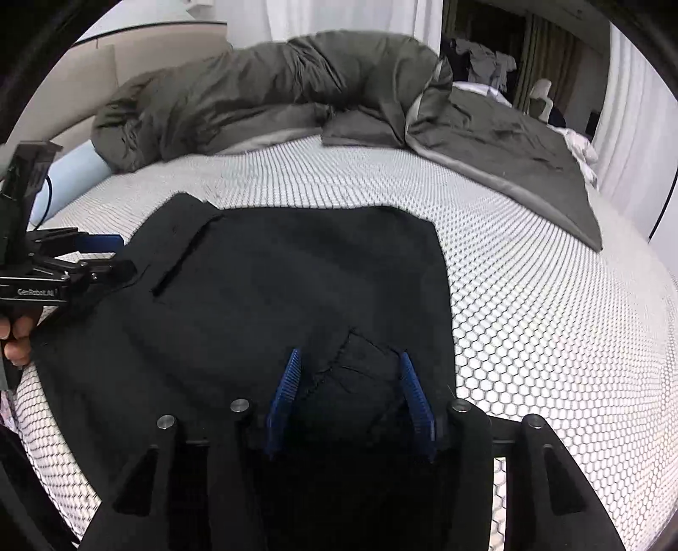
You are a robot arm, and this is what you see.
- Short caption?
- Grippers handling black fabric on a bed
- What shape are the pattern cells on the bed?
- They look roughly hexagonal, like a honeycomb.
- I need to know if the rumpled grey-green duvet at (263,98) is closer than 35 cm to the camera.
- no
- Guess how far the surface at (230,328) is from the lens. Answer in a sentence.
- Looking through the camera, the surface at (230,328) is about 13.6 cm away.
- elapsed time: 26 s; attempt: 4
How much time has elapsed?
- 26 seconds have elapsed.
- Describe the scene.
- A black piece of fabric, possibly a garment, lies on a bed with a white, honeycomb-patterned surface. A gripper with blue-tipped jaws is in the foreground, and a hand holds another gripper at the left. A dark, rumpled cover is pushed toward the far side of the bed, with white curtains behind it.
